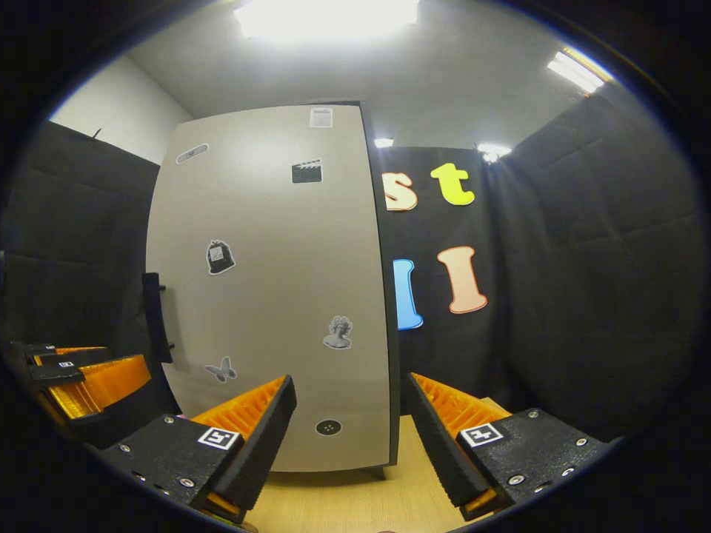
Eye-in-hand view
I need to know which of pixel (x=453, y=226) and pixel (x=289, y=155) is farther from the camera.
Pixel (x=453, y=226).
how far is it pixel (x=472, y=263) to pixel (x=453, y=226)
17.9 centimeters.
Less than 200 centimeters from the camera: is that where pixel (x=469, y=280) is?
Yep.
